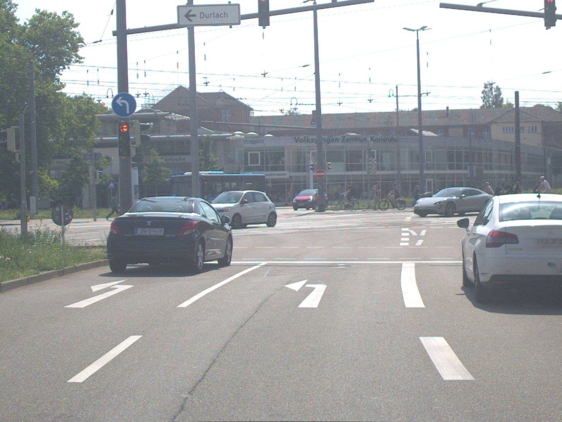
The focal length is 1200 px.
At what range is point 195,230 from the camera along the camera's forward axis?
21.6m

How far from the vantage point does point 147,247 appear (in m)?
21.4

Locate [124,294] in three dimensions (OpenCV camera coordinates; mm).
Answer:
(-2249, 1196, 17345)

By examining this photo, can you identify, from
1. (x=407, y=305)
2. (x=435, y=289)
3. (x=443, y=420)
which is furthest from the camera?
(x=435, y=289)

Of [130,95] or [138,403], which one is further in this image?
[130,95]

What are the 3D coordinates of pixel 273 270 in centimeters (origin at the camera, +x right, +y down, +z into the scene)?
(-13, 111, 2257)

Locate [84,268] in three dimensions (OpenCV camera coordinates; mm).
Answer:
(-3557, 1023, 21735)

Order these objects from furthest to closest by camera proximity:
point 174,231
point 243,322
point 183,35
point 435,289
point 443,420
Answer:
1. point 183,35
2. point 174,231
3. point 435,289
4. point 243,322
5. point 443,420

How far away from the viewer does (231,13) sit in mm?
28675

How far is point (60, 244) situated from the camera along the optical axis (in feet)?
83.2

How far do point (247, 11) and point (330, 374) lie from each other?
774 inches

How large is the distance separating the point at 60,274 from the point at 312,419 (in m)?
12.8

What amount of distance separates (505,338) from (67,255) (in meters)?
11.0

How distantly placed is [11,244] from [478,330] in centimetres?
1030

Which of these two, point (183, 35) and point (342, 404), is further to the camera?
point (183, 35)

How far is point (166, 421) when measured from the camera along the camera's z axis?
7975 millimetres

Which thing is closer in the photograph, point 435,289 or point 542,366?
point 542,366

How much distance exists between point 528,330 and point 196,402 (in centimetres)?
558

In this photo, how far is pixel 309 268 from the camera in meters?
23.2

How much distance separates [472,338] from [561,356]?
1441mm

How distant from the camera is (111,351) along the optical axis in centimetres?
1126

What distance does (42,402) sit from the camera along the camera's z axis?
864 centimetres

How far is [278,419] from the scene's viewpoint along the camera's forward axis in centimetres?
806
